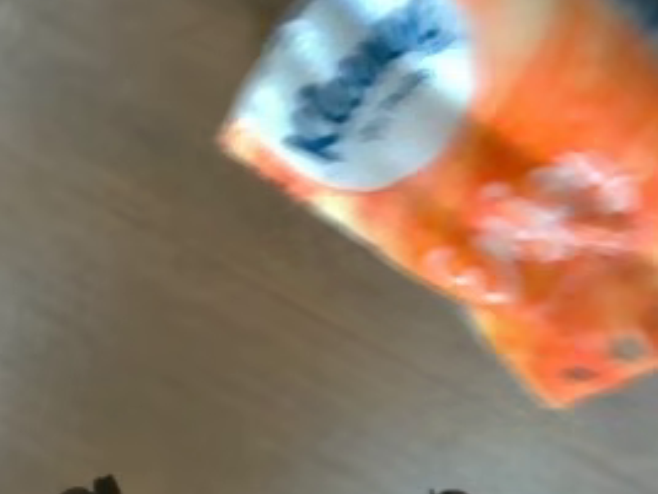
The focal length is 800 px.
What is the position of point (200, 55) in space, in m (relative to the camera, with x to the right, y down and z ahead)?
(-0.023, -0.034, 0.142)

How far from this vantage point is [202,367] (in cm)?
18.9

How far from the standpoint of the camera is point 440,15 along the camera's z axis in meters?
0.106

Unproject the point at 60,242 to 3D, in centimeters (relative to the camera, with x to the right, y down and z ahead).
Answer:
(-6.2, -0.1, 17.8)

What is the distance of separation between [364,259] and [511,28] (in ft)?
0.207

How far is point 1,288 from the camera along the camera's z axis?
0.638 feet

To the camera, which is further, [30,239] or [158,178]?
[30,239]

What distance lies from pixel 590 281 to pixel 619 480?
0.066 metres

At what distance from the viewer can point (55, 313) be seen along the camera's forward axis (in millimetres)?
193

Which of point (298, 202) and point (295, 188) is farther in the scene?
point (298, 202)

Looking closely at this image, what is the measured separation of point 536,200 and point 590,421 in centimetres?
6.7

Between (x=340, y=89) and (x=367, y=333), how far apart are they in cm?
6.8

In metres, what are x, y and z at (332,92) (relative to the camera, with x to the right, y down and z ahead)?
(0.000, -0.022, 0.114)

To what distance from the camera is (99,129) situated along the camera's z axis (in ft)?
0.516

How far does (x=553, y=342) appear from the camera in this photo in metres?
0.132

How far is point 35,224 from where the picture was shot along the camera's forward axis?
17.8cm

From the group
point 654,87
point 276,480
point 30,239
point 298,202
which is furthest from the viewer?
point 276,480

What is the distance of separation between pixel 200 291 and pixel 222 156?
0.036m

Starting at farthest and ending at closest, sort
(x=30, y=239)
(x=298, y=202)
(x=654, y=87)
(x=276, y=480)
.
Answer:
(x=276, y=480) > (x=30, y=239) > (x=298, y=202) > (x=654, y=87)

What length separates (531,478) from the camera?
0.178m

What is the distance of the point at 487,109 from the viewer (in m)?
0.110

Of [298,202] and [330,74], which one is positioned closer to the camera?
[330,74]

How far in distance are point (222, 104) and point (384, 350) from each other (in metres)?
0.062
